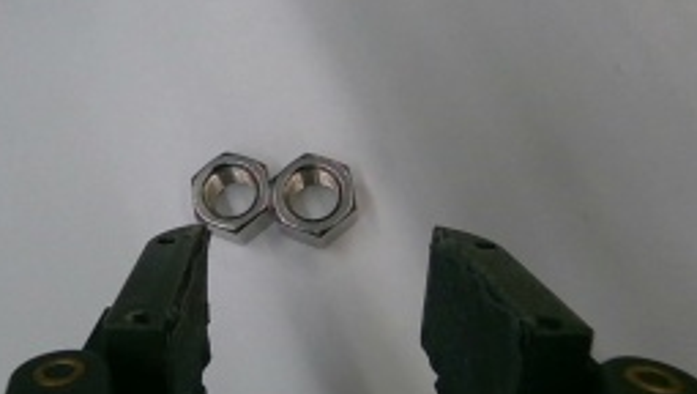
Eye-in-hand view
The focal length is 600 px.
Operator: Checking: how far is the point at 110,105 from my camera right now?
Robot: 17.5 centimetres.
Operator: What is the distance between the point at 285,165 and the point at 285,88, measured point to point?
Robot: 2.4 centimetres.
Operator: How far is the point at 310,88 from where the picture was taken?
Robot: 17.7 centimetres.
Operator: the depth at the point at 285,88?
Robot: 17.7 centimetres.
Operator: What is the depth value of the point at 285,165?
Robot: 16.9 centimetres.
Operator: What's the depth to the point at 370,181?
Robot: 16.8 centimetres.
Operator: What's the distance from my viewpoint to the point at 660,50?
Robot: 18.1 centimetres.
